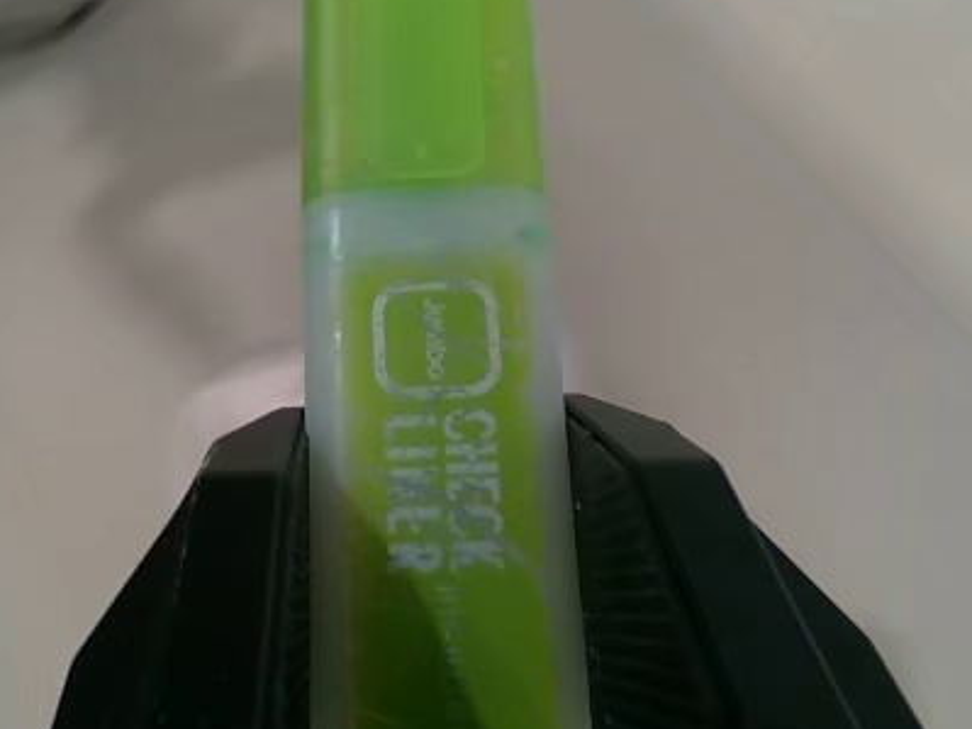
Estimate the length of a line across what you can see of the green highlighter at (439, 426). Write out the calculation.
True span ≈ 2.3 cm
Edge pixels: (308, 428), (561, 426)
Span in pixels = sqrt((561 - 308)^2 + (428 - 426)^2) = 253 px
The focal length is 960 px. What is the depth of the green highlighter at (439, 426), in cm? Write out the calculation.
Distance from the camera = focal length * true span / span in pixels = 960 * 2.3 / 253 = 8.7 cm
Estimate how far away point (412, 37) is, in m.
0.099
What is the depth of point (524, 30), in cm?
10.2
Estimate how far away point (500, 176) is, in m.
0.093
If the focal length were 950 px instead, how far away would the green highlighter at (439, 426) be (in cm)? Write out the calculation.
Distance from the camera = focal length * true span / span in pixels = 950 * 2.3 / 253 = 8.6 cm
